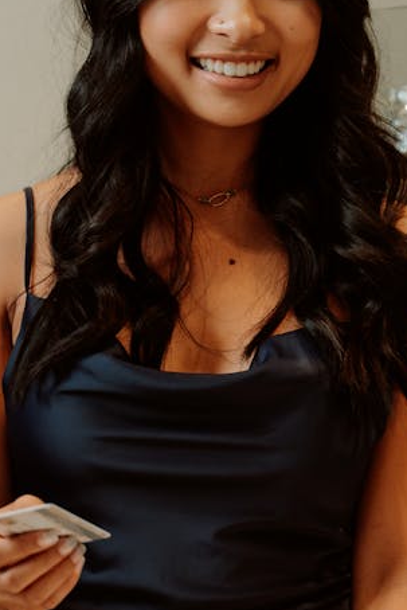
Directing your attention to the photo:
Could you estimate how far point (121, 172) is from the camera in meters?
1.70

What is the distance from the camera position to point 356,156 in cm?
175

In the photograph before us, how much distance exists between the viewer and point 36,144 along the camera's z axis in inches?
118

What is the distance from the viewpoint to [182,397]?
5.20 ft

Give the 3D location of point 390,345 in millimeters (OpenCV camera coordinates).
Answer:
(186, 41, 1643)

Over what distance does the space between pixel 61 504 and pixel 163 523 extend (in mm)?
107

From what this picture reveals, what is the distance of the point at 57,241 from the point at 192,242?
0.15 m

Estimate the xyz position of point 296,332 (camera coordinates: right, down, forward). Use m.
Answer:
(0.09, 0.03, 1.66)

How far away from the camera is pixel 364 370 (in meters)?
1.62

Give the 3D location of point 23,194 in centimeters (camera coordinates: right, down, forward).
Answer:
(-18, -11, 171)

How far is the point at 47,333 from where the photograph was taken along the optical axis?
162cm

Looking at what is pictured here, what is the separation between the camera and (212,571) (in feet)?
5.15

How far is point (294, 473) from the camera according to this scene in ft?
5.23

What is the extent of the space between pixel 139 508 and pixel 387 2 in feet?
6.60

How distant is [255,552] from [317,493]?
0.09m

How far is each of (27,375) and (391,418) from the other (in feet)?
1.21

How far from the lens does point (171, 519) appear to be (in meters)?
1.58

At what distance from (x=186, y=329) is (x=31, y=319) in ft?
0.51
